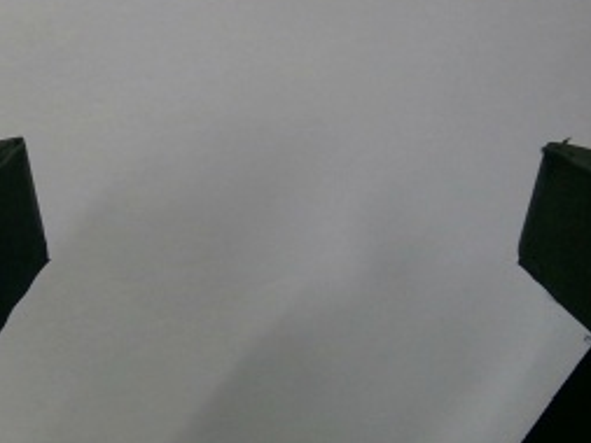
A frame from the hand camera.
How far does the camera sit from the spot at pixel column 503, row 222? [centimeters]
It's about 16.8 centimeters away.

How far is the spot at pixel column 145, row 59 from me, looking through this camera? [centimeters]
It's roughly 22.0 centimeters from the lens.

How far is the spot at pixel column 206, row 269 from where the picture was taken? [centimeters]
Its depth is about 16.7 centimeters.

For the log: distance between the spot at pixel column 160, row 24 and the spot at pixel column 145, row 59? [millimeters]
Close to 23 millimeters.

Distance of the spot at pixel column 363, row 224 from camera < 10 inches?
Yes.

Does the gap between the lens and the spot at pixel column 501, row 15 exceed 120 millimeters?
Yes.

